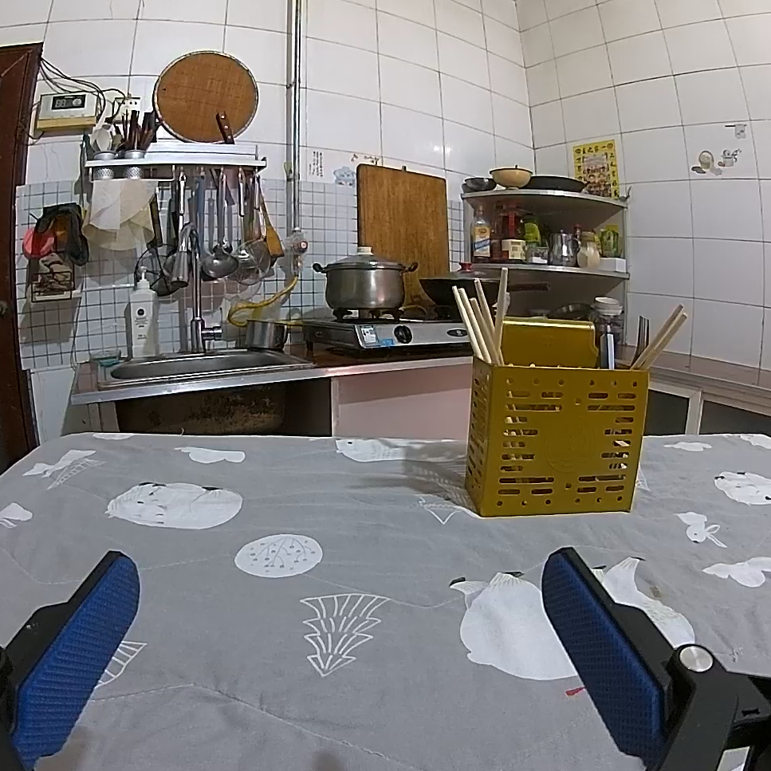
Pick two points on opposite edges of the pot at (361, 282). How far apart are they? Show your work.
Real span ≈ 17.2 cm
Edges: (365, 253), (365, 310)
Span in pixels = 310 − 253 = 57 px
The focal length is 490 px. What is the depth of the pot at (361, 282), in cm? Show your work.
Distance = focal length × real span ÷ span in pixels = 490 × 17.2 ÷ 57 = 147.9 cm
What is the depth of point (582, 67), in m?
1.732
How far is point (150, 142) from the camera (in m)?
1.322
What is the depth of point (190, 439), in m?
0.593
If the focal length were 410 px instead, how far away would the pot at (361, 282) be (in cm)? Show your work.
Distance = focal length × real span ÷ span in pixels = 410 × 17.2 ÷ 57 = 123.7 cm
